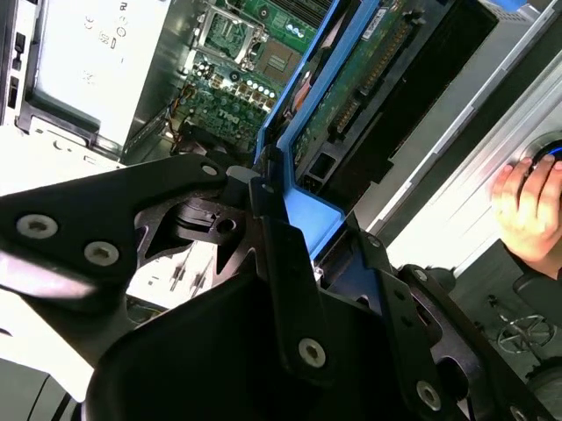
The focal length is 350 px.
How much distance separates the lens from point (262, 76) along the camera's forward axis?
0.402 metres

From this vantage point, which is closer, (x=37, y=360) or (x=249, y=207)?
(x=37, y=360)

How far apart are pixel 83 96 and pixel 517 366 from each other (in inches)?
79.54

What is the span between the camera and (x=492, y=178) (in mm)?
487

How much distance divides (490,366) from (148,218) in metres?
0.098

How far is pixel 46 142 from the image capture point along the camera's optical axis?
28.4cm

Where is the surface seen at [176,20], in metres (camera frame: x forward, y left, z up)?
(0.282, 0.085, 0.154)

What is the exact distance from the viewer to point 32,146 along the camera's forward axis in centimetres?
28.8

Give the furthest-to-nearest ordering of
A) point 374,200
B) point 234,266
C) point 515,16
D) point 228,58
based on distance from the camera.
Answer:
point 228,58 > point 374,200 > point 515,16 > point 234,266

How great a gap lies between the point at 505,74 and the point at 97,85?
1.030 feet

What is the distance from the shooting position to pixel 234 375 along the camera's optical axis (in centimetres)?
6.3

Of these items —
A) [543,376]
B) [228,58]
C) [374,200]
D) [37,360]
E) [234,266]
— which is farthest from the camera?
[543,376]

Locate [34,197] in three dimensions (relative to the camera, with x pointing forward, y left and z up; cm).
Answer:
(7.0, 5.0, 0.2)

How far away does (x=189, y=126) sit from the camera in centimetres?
37.3

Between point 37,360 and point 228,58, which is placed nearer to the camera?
point 37,360

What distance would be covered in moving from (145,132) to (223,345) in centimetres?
33.6

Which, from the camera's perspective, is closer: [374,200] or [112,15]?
[112,15]

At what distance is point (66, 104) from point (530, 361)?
78.50 inches

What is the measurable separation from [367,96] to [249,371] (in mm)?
98

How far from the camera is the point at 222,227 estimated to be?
0.368 ft

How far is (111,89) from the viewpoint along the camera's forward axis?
0.902 feet

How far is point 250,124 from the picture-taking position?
1.423 ft

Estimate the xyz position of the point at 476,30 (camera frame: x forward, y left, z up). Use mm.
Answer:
(106, -61, 55)
